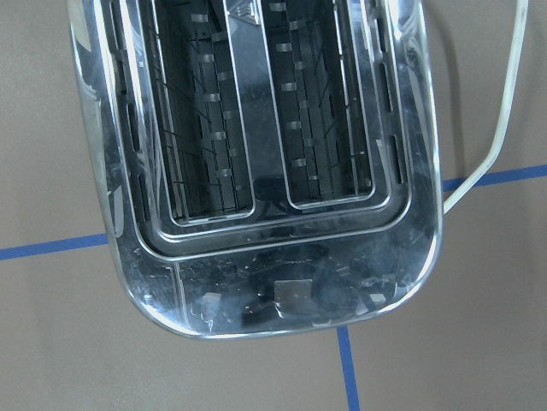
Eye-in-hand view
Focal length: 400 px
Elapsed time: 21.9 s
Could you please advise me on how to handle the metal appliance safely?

Make sure it's unplugged and cool first.

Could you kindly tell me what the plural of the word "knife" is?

The plural of "knife" is "knives".

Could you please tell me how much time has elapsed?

The elapsed time is 21.9 seconds.

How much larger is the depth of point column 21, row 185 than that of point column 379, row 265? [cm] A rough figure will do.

19

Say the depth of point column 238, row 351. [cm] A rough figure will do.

37

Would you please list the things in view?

A chrome toaster, a white cord, and blue lines on a plain surface.

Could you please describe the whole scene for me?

A shiny chrome toaster with two long slots is seen from above, and both slots look empty. It rests on a plain greyish-beige surface marked with blue lines. A white cord runs along the right side.

